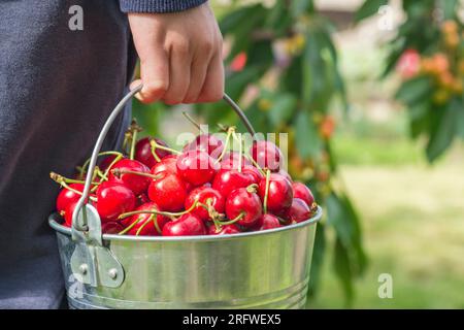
Q: Along whichever side is longest, how long is the metal rim of bucket at <197, 237>?
A: Maybe 0.175 metres.
Q: How wide does the metal bucket at <183, 264> measure?
A: Around 0.155 metres, I'd say.
Q: To grasp the red cherry at <143, 220>, what opening width is needed?
A: Probably around 0.027 metres.
Q: Find the real distance, not the image one, between the galvanized bucket handle at <111, 118> and the metal bucket at <183, 264>.
A: That's roughly 0.103 metres.
Q: Tell me how long the cherry stem at <159, 211> is, end to end.
A: Around 0.049 metres, longest side.
Q: Roughly how far is the metal rim of bucket at <197, 237> from the cherry stem at <159, 211> in the actual scene?
A: Estimated: 0.038 metres.
